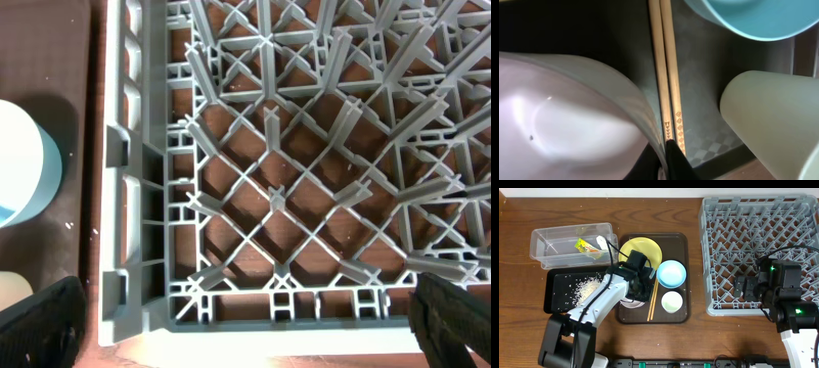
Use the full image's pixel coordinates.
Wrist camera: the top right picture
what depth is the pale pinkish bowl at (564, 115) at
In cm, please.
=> Around 11.3 cm.
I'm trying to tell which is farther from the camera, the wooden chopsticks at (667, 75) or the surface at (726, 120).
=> The surface at (726, 120).
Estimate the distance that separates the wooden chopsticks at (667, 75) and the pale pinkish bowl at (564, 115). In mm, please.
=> Around 79 mm.
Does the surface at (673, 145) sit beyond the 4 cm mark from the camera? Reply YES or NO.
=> YES.
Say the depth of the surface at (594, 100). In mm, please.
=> Around 113 mm.
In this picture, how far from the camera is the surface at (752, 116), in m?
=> Around 0.112 m.
